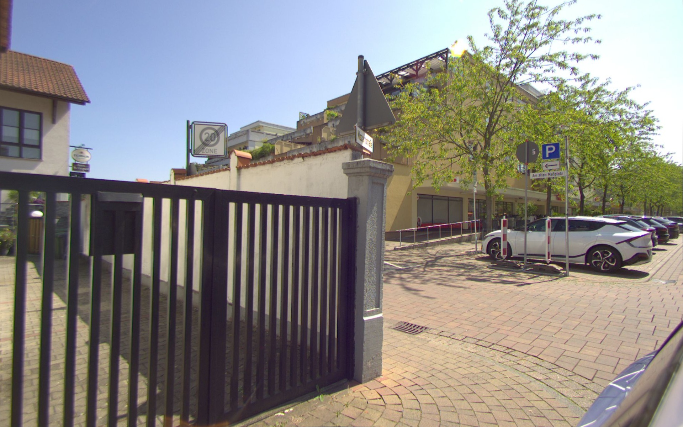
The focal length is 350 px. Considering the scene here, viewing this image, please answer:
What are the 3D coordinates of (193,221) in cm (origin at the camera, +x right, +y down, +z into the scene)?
(-88, 7, 217)

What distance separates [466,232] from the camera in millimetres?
22664

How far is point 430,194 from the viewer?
22.3 meters

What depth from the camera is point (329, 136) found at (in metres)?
21.9

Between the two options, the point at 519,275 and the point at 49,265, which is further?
the point at 49,265

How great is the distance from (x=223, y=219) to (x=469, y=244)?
1698 cm

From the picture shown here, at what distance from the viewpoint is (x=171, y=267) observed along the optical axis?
658 cm

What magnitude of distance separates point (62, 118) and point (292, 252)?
19.3 meters

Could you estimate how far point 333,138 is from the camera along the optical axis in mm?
20336

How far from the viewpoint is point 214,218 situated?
2281mm

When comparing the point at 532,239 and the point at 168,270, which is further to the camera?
the point at 532,239

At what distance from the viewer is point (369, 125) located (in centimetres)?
371

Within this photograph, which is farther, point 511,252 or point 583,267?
point 511,252

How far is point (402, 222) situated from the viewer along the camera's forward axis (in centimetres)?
2014

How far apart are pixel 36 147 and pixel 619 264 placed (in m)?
23.5

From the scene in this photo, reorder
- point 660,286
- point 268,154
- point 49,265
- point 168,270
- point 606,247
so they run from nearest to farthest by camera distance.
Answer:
point 168,270, point 660,286, point 606,247, point 49,265, point 268,154

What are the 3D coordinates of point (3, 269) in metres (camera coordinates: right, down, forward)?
(-9.66, 1.68, 10.21)

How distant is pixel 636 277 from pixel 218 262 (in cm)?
1016

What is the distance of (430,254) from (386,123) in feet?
34.7

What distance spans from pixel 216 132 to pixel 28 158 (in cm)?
1573

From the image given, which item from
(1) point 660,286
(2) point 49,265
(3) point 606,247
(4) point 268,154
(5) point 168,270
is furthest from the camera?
(4) point 268,154

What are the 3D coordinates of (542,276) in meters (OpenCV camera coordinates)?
(5.18, 1.63, 8.90)

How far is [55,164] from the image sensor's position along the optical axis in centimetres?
1715
